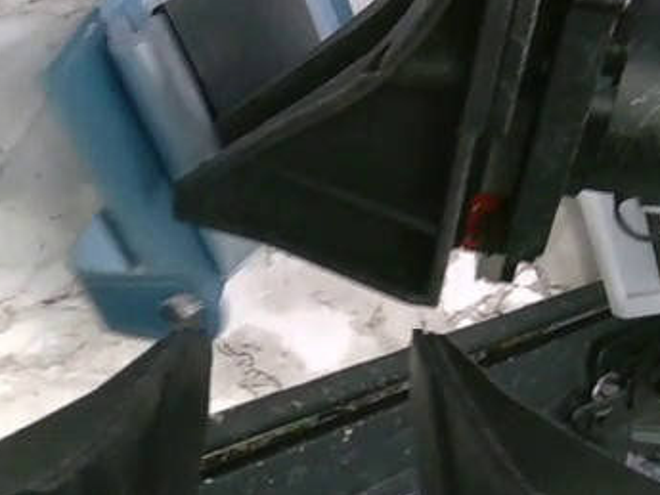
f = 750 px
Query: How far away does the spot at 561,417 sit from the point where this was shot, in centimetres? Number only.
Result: 47.1
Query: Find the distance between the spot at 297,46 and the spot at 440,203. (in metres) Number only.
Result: 0.115
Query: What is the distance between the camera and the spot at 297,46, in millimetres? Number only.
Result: 273
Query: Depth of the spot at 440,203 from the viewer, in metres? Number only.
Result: 0.185
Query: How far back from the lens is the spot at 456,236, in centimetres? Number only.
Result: 19.2
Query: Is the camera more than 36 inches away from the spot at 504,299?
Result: no
